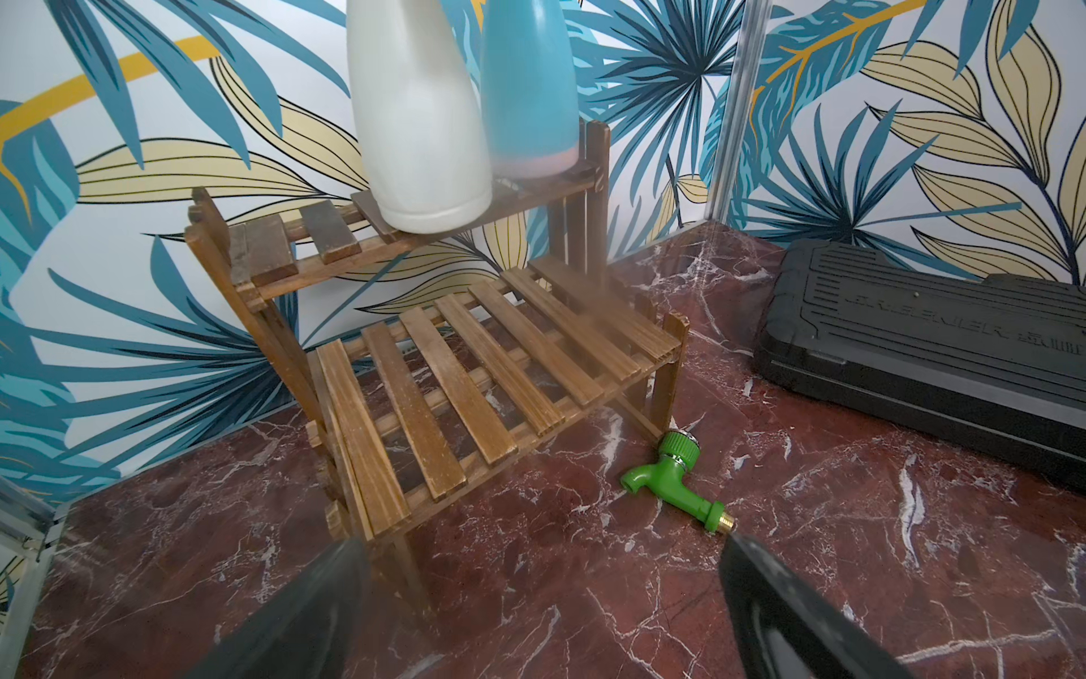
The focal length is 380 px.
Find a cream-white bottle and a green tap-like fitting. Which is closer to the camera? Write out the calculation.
Cream-white bottle: pixel (413, 95), depth ~ 21.1 cm
Green tap-like fitting: pixel (676, 448), depth ~ 39.9 cm
Comparison: 21.1 < 39.9
Closer to the camera: cream-white bottle
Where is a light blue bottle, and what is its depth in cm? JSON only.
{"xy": [529, 81], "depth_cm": 28.2}
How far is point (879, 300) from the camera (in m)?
0.489
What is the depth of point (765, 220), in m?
0.832
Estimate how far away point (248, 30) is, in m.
0.366
